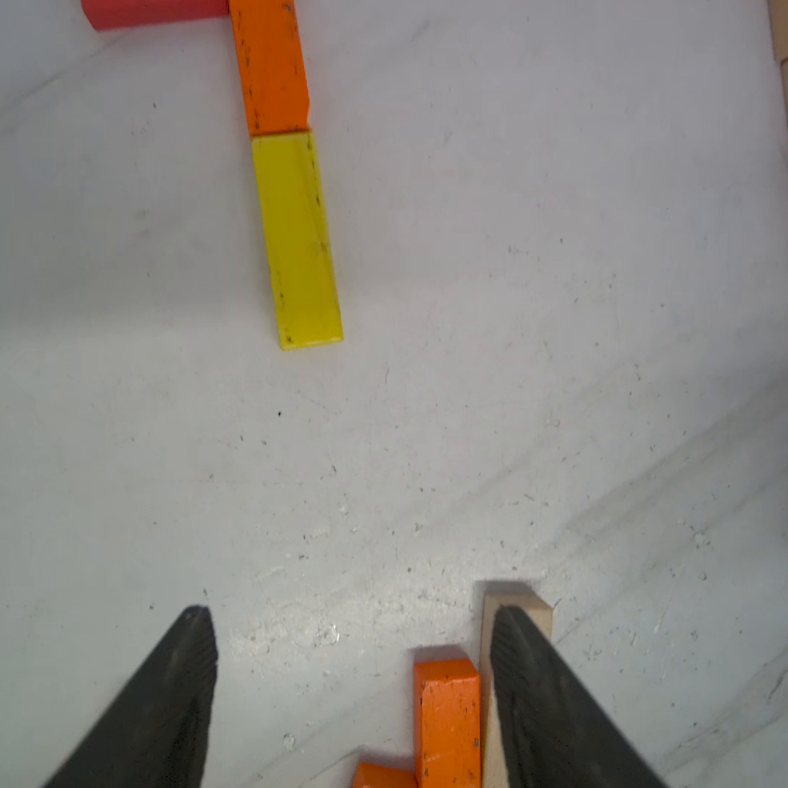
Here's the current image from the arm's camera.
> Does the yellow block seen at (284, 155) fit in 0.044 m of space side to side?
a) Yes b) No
a)
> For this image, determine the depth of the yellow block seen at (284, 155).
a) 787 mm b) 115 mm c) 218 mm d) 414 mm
c)
